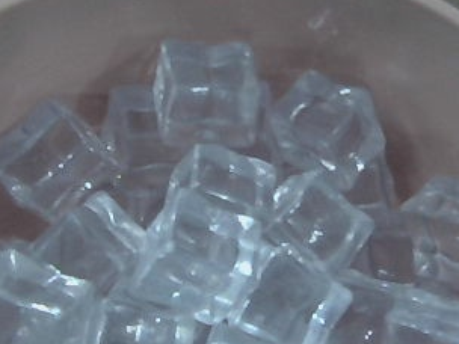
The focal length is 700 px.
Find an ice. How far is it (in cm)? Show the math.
Position in the image: (52, 159)
Endpoints: (12, 195), (91, 129)
Size in pixels = sqrt((91 - 12)^2 + (195 - 129)^2) = 103 px
Actual size ≈ 2.6 cm
Distance from the camera = focal length * actual size / size in pixels = 700 * 2.6 / 103 = 17.7 cm
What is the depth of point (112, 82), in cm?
18.6
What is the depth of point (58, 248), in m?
0.171
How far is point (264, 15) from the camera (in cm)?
17.3
